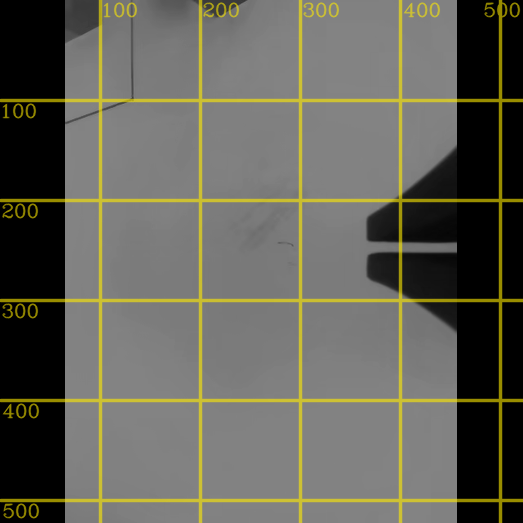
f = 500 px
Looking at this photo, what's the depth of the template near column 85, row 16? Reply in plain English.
Around 52.2 centimeters.
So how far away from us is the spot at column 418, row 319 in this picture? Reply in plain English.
Roughly 32.3 centimeters.
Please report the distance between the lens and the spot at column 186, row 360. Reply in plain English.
About 43.4 centimeters.
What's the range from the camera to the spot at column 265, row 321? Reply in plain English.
Somewhere near 38.8 centimeters.
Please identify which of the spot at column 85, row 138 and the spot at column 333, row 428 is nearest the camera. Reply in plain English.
The closer one is the spot at column 333, row 428.
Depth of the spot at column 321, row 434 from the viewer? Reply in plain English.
It's roughly 36.0 centimeters from the lens.
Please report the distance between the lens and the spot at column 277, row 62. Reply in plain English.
Approximately 38.6 centimeters.
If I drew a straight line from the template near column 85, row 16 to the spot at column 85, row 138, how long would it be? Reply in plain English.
Roughly 12.9 centimeters in a straight line.
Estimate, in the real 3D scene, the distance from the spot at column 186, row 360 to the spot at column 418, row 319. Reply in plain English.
It's about 20.6 centimeters.
